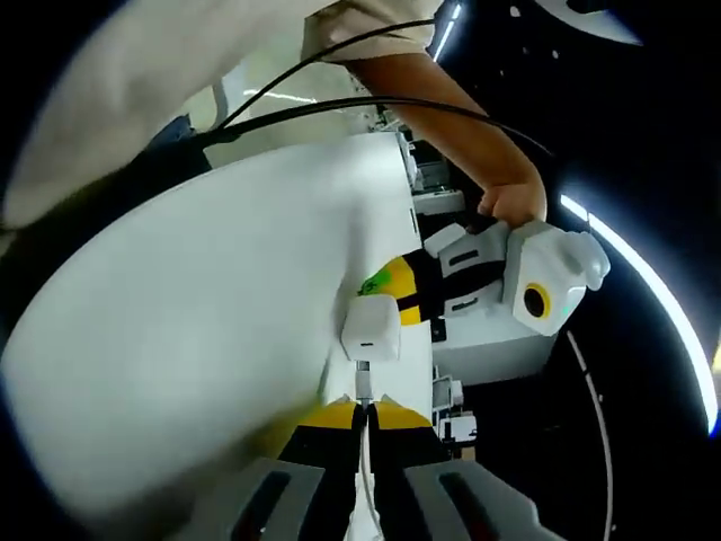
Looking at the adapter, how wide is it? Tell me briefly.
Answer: Something like 1.5 in.
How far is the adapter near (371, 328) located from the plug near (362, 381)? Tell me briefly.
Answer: Roughly 1.4 in in a straight line.
